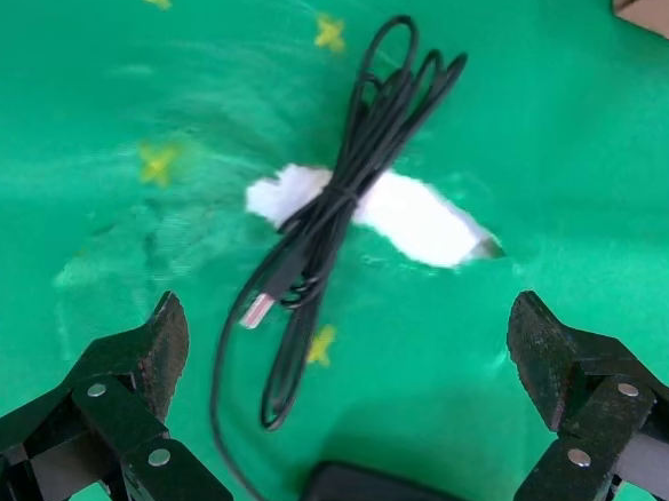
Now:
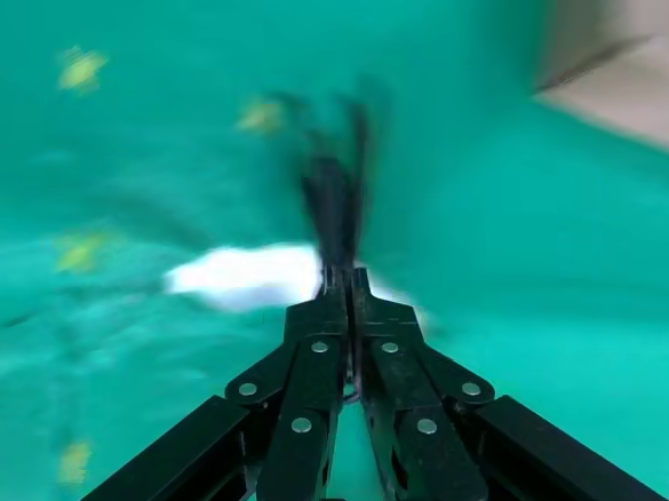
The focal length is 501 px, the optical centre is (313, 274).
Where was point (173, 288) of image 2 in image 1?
[246, 203]
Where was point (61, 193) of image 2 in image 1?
[141, 107]
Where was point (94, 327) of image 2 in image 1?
[172, 238]
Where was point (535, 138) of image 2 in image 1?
[609, 62]
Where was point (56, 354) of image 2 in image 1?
[138, 261]
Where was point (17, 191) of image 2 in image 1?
[101, 104]
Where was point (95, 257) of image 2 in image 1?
[174, 170]
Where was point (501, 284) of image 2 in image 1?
[569, 210]
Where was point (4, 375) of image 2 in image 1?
[91, 280]
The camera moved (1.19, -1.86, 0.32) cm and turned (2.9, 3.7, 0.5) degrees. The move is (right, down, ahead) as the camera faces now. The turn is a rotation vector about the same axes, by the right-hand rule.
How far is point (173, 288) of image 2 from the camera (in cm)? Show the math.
In image 1: (246, 203)
Lens distortion: small
With the camera's turn undone = (246, 203) rotated by (-2.9, -3.7, -0.5) degrees = (213, 229)
Shift in y = 229 - 288 = -59 px
Pixels from centre = 229 - 274 = -45 px
Depth = (focal length * move down - pixels from centre * move ahead) / shift = (501 * (-1.86) - (-45) * 0.32) / (-59) = (-931.86 - (-14.4)) / (-59) = -917.46 / (-59) = 15.6 cm
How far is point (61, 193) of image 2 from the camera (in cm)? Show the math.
In image 1: (141, 107)
Lens distortion: small
With the camera's turn undone = (141, 107) rotated by (-2.9, -3.7, -0.5) degrees = (106, 133)
Shift in y = 133 - 193 = -60 px
Pixels from centre = 133 - 274 = -141 px
Depth = (focal length * move down - pixels from centre * move ahead) / shift = (501 * (-1.86) - (-141) * 0.32) / (-60) = (-931.86 - (-45.12)) / (-60) = -886.74 / (-60) = 14.8 cm
